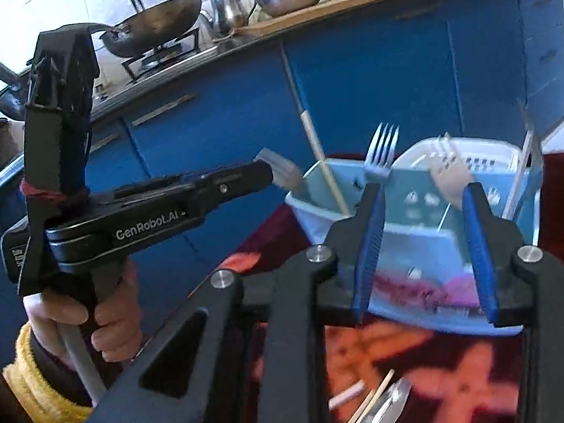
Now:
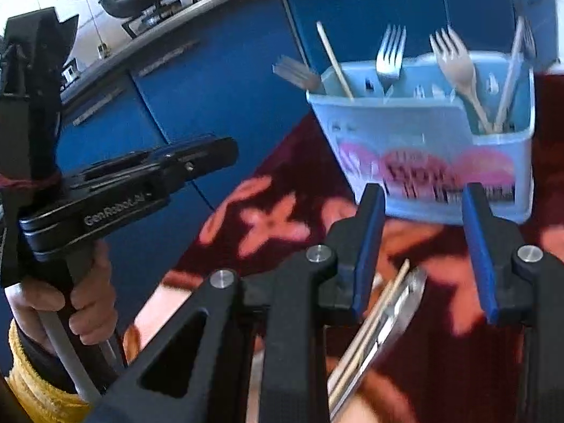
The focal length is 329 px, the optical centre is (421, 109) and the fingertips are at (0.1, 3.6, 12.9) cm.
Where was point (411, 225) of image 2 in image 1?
[398, 328]
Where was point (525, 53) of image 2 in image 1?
[531, 168]
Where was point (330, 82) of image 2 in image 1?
[315, 180]
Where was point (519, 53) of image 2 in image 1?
[526, 167]
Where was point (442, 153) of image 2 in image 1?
[432, 274]
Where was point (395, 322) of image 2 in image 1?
out of view
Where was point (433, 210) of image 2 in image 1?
[422, 317]
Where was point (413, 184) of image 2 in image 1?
[401, 294]
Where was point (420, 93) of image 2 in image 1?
[412, 200]
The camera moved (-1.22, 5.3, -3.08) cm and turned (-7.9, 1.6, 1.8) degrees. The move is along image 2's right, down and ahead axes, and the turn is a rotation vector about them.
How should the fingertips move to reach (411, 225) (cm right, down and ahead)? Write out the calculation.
Same point in image 1: (398, 328)
Lens distortion: too large to triangulate
Depth ~ 30.9 cm
Right of the camera ~ -1.1 cm
Down from the camera ~ 11.4 cm
Offset = (right, down, depth) - fingertips = (-1.1, 11.4, 30.9) - (0.1, 3.6, 12.9) = (-1.2, 7.8, 18.0) cm
Would closing now pinch that exact spot? no
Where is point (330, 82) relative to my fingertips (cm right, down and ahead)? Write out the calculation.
Same point in image 1: (315, 180)
Lens distortion: too large to triangulate
Depth ~ 31.7 cm
Right of the camera ~ -9.0 cm
Down from the camera ~ -2.6 cm
Offset = (right, down, depth) - fingertips = (-9.0, -2.6, 31.7) - (0.1, 3.6, 12.9) = (-9.1, -6.2, 18.8) cm
Would closing now pinch that exact spot? no
